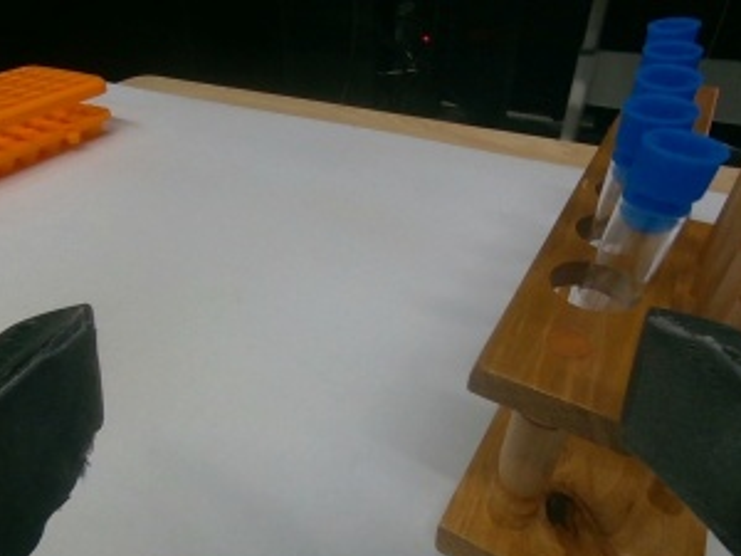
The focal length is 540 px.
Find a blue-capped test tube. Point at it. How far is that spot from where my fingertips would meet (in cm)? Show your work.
Where the fingertips would meet: at (347, 326), depth ≈ 11.2 cm
Blue-capped test tube: at (678, 161), depth ≈ 10.8 cm
Forward = object depth - fingertip depth = 10.8 - 11.2 = -0.4 cm
Right of the fingertips ≈ 6.7 cm
Down from the fingertips ≈ -3.4 cm
Total distance = sqrt(forward^2 + right^2 + down^2) = sqrt((-0.4)^2 + 6.7^2 + (-3.4)^2) = 7.5 cm
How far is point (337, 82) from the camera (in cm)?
157.7
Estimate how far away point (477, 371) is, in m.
0.121
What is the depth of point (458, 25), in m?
1.887
